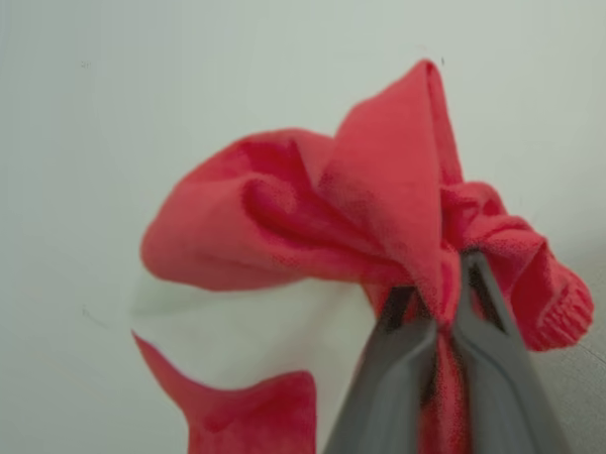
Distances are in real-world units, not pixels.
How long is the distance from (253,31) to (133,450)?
1.614 ft

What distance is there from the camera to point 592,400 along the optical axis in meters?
0.459

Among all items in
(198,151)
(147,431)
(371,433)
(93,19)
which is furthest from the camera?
(147,431)

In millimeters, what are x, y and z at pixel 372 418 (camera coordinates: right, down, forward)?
(9, 26, 67)

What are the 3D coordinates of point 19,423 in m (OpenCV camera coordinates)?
(-0.281, 0.200, 0.575)

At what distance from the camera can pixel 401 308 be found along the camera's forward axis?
88 millimetres

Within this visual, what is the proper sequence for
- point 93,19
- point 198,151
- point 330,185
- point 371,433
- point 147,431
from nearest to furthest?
point 371,433
point 330,185
point 93,19
point 198,151
point 147,431

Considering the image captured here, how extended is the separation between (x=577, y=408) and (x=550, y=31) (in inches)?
18.96

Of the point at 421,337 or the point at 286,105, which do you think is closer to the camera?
the point at 421,337

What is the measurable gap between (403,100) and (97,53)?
0.440 metres

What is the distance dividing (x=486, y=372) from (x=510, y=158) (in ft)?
2.153

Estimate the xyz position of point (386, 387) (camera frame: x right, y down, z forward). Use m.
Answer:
(0.012, 0.024, 0.072)

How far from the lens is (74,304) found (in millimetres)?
548

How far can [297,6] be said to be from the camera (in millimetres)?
503

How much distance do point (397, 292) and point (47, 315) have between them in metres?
0.526

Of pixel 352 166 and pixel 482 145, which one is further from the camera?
pixel 482 145

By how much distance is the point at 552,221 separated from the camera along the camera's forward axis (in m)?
0.731

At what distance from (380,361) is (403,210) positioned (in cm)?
2.5

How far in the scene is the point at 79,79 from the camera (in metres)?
0.476

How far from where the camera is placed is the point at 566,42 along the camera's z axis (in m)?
0.616

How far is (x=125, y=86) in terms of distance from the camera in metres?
0.489

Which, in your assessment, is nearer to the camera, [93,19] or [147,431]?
[93,19]

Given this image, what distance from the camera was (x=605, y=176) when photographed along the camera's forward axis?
0.739 m
